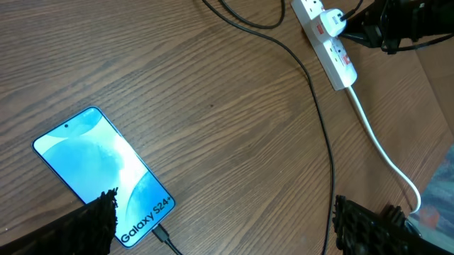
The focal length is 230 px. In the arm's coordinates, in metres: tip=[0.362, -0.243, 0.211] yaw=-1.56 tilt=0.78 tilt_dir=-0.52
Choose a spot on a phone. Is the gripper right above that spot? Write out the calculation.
Phone: pixel (84, 149)
Spot straight below the gripper: (148, 184)
Offset right in the picture ≈ -0.072 m
Offset up in the picture ≈ 0.039 m
Picture right, in the arm's axes = (cos(yaw), sin(yaw)) = (cos(-1.56), sin(-1.56)) = (0.011, -1.000)
Picture up, in the arm's axes = (-sin(yaw), cos(yaw)) = (1.000, 0.011)
Move = offset right × picture right + offset up × picture up = -0.072 × (0.011, -1.000) + 0.039 × (1.000, 0.011) = (0.038, 0.072) m
New position = tip + move = (0.362, -0.243) + (0.038, 0.072) = (0.400, -0.171) m
Distance to move = √(0.038² + 0.072²) = 0.081 m
Lined up (within 0.02 m)? 0.081 ≥ 0.02, so no
